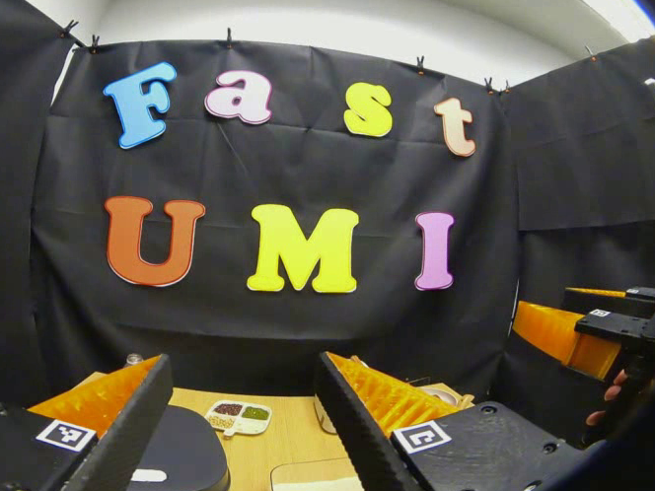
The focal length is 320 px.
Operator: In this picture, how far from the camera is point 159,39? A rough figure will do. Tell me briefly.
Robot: Point 159,39 sits 84 centimeters from the camera.
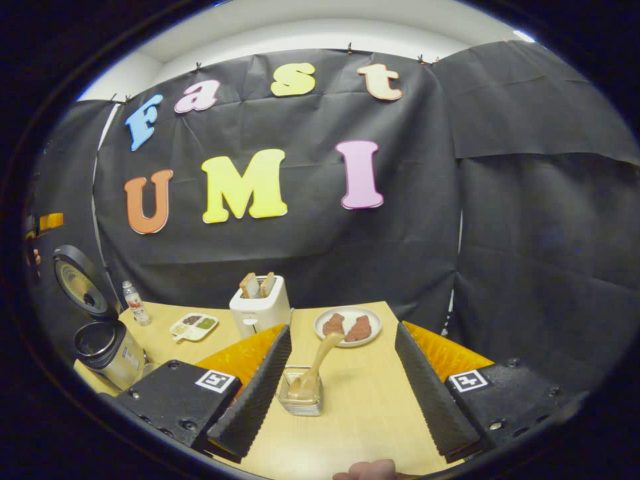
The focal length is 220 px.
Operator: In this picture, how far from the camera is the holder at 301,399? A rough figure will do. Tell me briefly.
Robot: The holder at 301,399 sits 27 centimeters from the camera.
